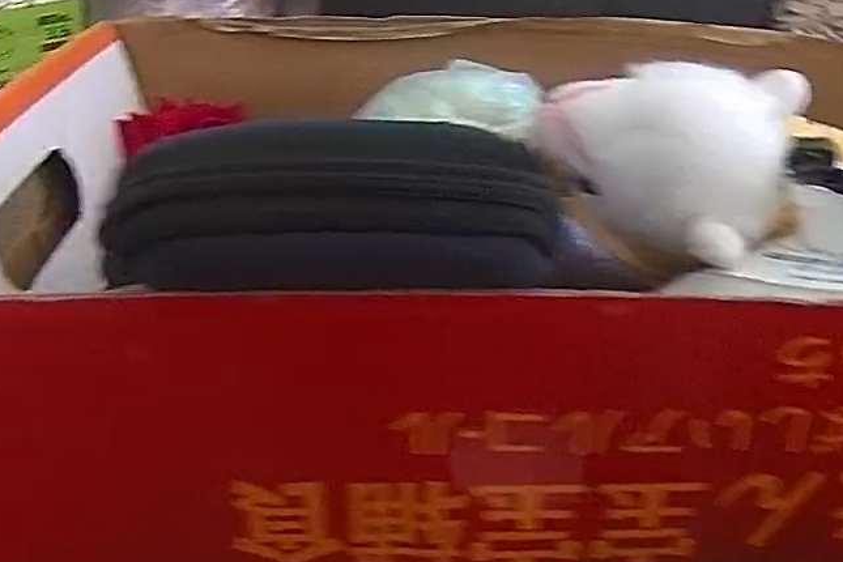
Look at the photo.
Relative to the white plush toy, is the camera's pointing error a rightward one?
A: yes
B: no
B
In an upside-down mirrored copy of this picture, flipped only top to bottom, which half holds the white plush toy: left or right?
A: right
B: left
A
